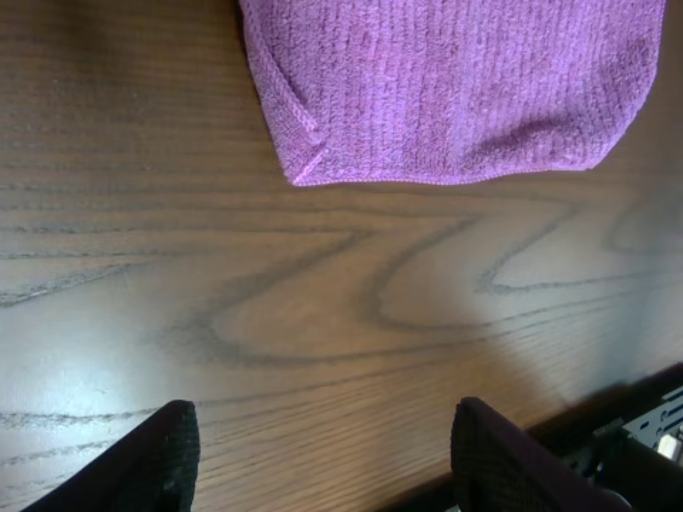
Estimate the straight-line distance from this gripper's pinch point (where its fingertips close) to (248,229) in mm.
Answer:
130

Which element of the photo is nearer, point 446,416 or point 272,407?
point 272,407

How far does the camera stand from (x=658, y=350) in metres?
0.49

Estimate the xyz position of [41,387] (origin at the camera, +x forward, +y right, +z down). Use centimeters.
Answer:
(18.1, -12.2, 5.4)

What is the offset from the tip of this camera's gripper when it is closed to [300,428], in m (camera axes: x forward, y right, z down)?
(0.166, -0.017, 0.064)

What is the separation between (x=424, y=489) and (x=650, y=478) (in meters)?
0.20

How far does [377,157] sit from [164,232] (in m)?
0.11

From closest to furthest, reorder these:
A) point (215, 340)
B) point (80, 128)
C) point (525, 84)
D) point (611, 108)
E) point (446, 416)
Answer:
1. point (80, 128)
2. point (215, 340)
3. point (525, 84)
4. point (611, 108)
5. point (446, 416)

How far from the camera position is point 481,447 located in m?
0.07

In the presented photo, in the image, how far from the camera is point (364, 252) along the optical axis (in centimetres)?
25.0

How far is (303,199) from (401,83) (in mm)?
75

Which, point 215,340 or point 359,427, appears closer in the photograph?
point 215,340

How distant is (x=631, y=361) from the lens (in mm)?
464

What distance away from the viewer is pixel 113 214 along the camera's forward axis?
0.18m

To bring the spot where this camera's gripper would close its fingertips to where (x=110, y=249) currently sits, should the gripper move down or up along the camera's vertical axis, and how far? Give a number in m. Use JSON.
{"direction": "up", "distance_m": 0.036}

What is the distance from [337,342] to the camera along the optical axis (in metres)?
0.26

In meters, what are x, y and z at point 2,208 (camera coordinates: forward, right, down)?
(0.158, -0.122, -0.017)

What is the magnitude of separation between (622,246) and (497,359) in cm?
15.2

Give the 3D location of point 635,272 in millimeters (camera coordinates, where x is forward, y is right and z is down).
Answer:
(416, 257, 14)

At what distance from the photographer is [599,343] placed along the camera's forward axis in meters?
0.42

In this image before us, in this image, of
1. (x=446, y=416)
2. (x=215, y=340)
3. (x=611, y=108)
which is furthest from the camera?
(x=446, y=416)

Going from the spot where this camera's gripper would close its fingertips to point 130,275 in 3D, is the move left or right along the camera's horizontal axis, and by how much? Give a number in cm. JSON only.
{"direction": "left", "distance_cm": 8.2}

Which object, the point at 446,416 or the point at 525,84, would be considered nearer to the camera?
the point at 525,84

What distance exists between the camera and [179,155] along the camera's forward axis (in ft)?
0.61

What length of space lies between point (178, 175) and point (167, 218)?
18 millimetres

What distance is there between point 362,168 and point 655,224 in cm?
32.0

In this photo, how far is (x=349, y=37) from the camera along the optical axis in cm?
20.6
